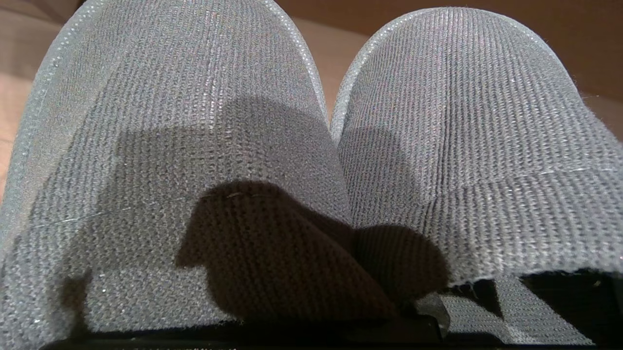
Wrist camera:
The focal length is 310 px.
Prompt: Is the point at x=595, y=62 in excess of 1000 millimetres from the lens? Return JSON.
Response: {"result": false}

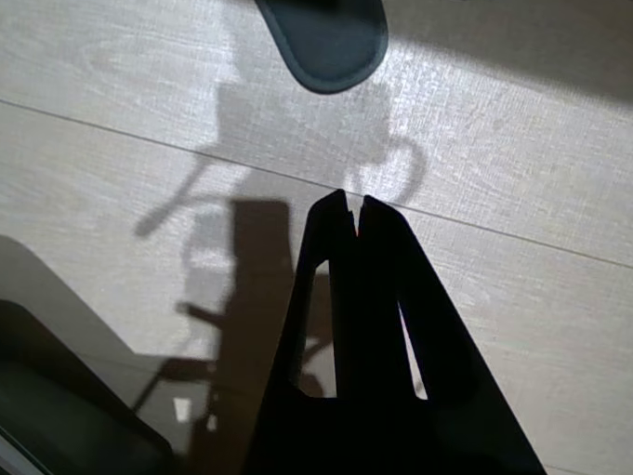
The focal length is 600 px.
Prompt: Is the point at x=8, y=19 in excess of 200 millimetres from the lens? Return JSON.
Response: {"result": true}

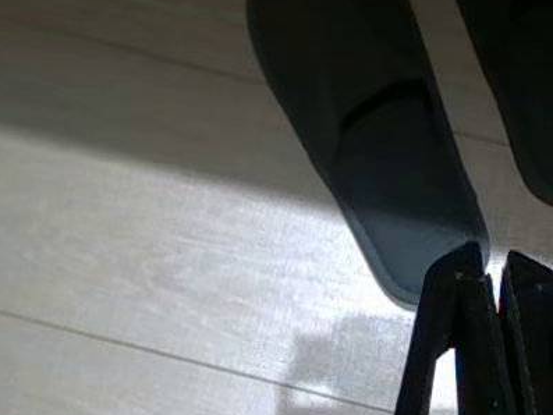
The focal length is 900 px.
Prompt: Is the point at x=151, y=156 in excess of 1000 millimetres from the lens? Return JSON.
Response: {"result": false}

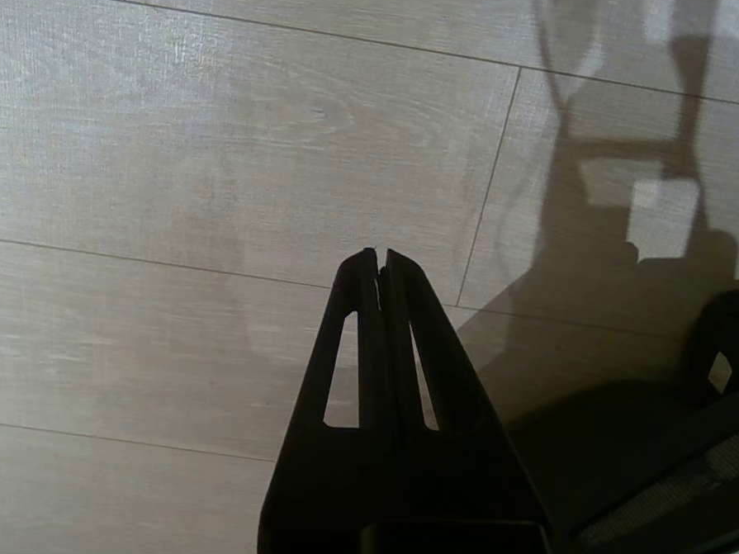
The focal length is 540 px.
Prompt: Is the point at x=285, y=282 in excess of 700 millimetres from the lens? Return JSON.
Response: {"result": false}

